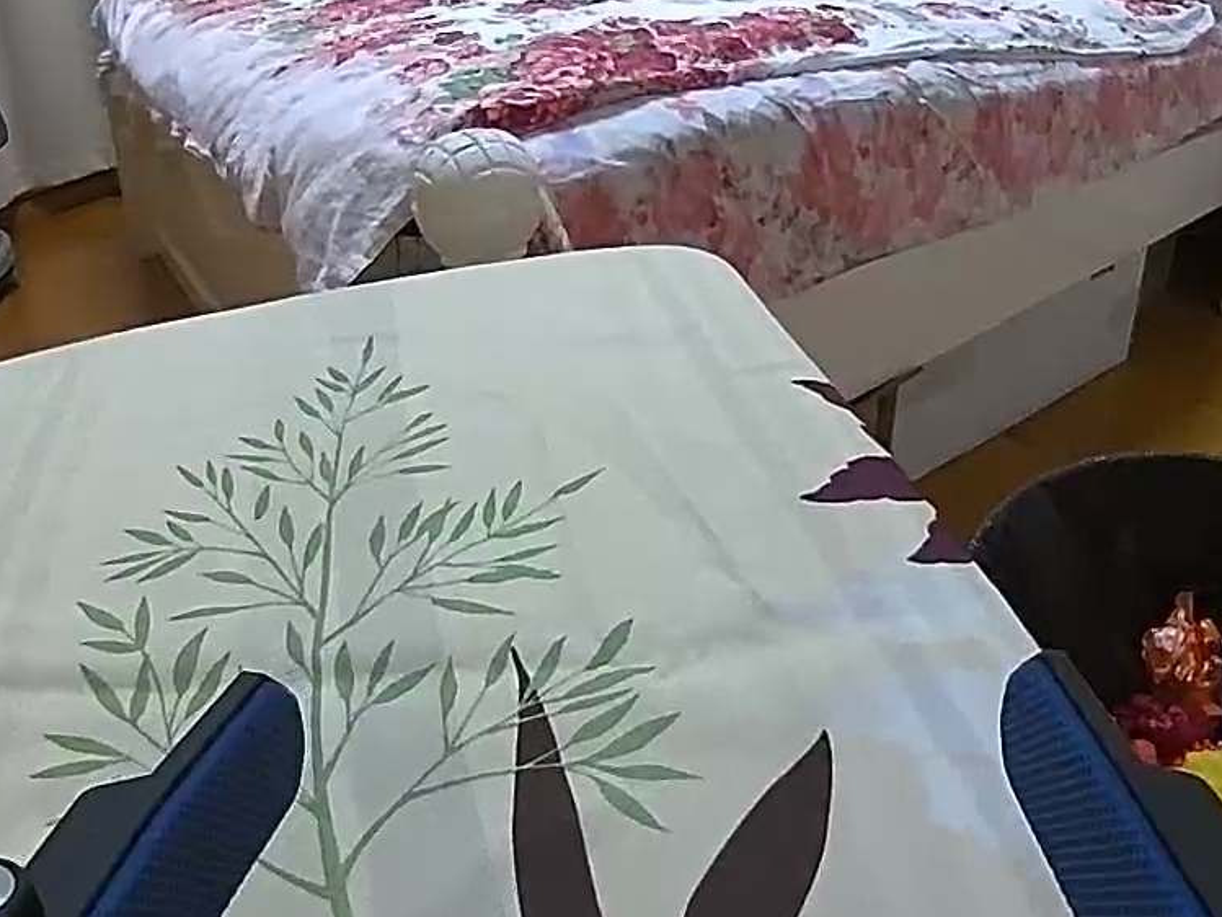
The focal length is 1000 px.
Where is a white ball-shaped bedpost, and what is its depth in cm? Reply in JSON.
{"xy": [485, 209], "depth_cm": 67.3}
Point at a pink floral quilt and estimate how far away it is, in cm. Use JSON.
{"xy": [801, 92], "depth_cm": 88.8}
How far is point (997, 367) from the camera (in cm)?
136.2
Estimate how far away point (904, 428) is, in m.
1.283
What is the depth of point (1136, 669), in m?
0.462
